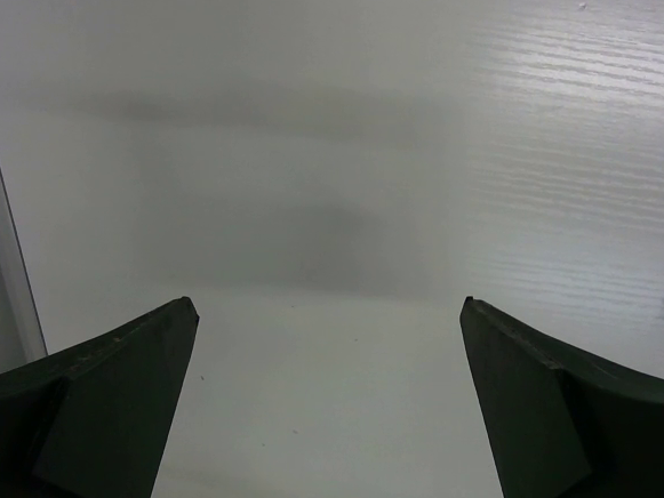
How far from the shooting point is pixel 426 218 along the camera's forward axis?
8.55 inches

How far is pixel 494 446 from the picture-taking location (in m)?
0.12

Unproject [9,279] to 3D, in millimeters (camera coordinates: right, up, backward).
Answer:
(-207, -19, -291)

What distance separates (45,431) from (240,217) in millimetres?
164

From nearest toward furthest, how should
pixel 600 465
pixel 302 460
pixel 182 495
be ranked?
pixel 600 465, pixel 302 460, pixel 182 495

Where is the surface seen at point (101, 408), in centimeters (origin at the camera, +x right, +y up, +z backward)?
(-4.9, -3.4, -9.5)

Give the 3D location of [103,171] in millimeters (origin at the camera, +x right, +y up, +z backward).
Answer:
(-120, 40, -237)

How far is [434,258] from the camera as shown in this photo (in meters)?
0.23

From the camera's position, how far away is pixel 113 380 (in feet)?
0.33

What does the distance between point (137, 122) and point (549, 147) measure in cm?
19.4

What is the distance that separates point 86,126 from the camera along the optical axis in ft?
0.75

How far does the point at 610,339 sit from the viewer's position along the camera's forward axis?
22.6 centimetres

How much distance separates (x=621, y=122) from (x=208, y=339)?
0.24 m

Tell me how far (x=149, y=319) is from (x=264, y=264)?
4.76 inches

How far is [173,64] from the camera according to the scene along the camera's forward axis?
208mm

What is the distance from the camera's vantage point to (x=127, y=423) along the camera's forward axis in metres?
0.11

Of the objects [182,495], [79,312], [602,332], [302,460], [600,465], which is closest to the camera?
[600,465]

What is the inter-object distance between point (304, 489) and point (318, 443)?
0.155 ft

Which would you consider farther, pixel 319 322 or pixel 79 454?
pixel 319 322

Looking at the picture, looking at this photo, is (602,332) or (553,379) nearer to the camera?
(553,379)

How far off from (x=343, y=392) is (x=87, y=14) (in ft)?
0.77

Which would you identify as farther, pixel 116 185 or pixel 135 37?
pixel 116 185

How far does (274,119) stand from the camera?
0.690 ft
